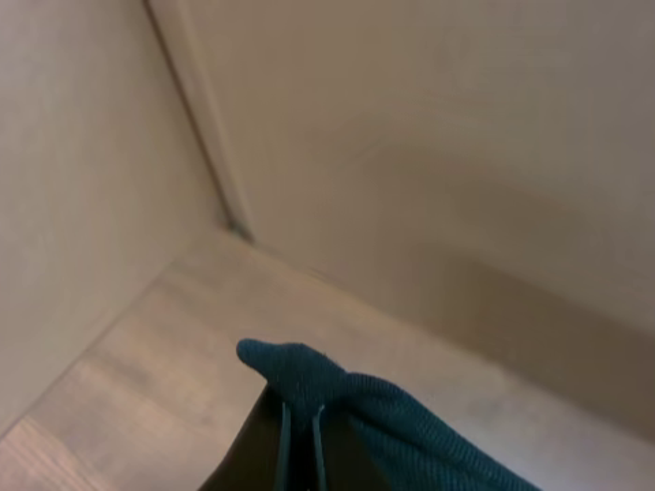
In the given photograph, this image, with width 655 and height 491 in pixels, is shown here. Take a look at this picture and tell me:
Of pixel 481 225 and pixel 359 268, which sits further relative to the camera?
pixel 359 268

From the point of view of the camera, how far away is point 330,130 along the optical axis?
16.72 inches

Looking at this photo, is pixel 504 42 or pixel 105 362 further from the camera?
pixel 105 362

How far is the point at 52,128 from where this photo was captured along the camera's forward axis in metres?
0.44

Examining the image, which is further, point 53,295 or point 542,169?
point 53,295

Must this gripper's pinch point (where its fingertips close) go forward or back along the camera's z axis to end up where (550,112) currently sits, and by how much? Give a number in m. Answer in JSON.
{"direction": "forward", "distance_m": 0.201}

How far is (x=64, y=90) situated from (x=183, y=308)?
1.085ft

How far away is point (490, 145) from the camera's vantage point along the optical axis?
0.34 meters

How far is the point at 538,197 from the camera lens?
1.160ft

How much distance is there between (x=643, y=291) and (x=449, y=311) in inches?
8.48

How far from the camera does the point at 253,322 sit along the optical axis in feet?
2.08

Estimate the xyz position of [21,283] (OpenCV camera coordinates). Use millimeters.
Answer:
(-344, 42, 478)

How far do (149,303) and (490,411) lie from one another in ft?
1.62

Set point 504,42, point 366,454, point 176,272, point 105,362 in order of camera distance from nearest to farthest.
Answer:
point 366,454, point 504,42, point 105,362, point 176,272

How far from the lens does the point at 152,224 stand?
62.5cm

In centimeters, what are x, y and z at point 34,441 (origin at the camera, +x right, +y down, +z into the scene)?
(-36.1, 24.2, 52.3)

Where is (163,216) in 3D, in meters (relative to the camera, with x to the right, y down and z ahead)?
(-0.242, -0.043, 0.639)

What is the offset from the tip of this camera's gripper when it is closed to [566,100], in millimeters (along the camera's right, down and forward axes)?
(156, -126, 190)

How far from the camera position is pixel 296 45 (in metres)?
0.37

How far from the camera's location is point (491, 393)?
0.57m

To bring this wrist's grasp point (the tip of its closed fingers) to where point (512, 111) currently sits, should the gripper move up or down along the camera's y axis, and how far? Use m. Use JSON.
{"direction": "up", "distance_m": 0.126}

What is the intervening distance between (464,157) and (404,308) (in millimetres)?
292

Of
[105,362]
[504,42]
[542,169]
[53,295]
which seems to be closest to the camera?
[504,42]

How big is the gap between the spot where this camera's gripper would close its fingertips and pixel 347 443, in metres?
0.03

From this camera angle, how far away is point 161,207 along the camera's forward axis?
2.065 feet

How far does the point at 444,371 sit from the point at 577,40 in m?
0.44

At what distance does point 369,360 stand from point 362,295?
0.10 m
